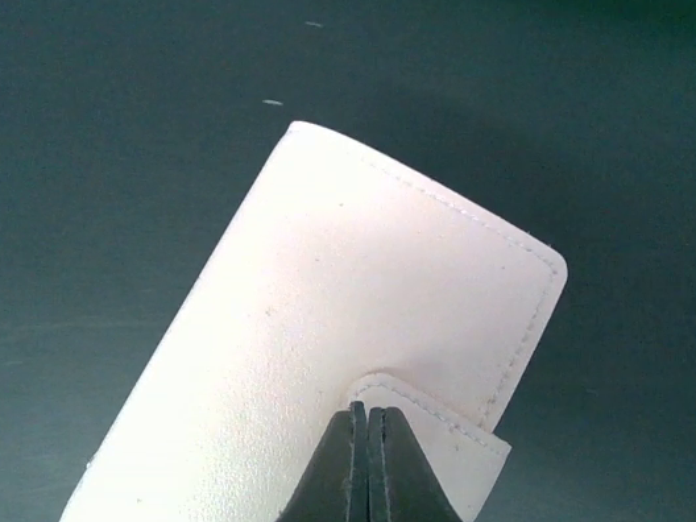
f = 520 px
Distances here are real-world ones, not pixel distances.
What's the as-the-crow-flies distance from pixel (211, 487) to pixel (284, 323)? 35 mm
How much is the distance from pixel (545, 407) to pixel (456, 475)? 78 mm
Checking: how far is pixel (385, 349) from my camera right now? 106 mm
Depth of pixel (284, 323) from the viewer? 107 mm
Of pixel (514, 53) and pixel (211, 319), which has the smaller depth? pixel (211, 319)
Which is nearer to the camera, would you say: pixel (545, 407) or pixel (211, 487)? pixel (211, 487)
